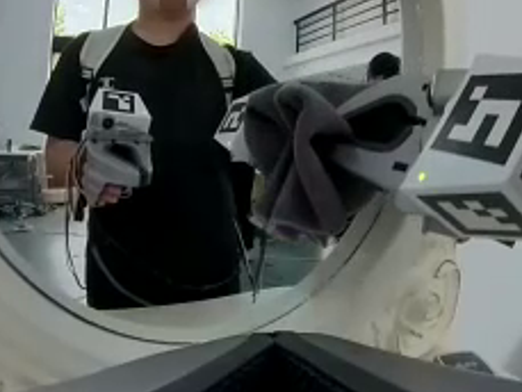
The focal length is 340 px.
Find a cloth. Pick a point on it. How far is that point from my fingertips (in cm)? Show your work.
Where the fingertips would meet: at (297, 329), depth ~ 11.0 cm
Cloth: at (290, 124), depth ~ 26.8 cm
Ahead = object depth - fingertip depth = 26.8 - 11.0 = 15.8 cm
Right of the fingertips ~ 0.5 cm
Down from the fingertips ~ -9.1 cm
Total distance = sqrt(ahead**2 + right**2 + down**2) = sqrt(15.8**2 + 0.5**2 + (-9.1)**2) = 18.2 cm
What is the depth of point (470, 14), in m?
0.360
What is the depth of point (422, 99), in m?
0.234
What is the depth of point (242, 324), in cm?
32.0
